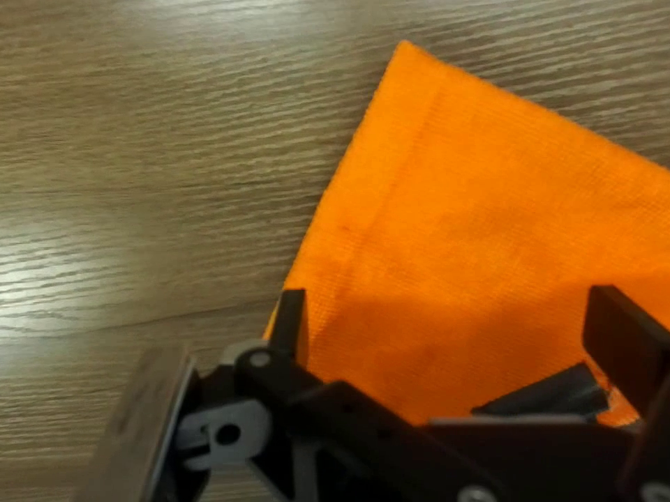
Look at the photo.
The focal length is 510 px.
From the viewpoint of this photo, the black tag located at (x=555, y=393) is 170mm away.
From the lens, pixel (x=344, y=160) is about 197mm away.
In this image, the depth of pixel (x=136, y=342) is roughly 252mm.
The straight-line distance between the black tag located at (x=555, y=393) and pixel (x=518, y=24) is 134mm.
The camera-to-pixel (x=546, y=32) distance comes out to 188mm.
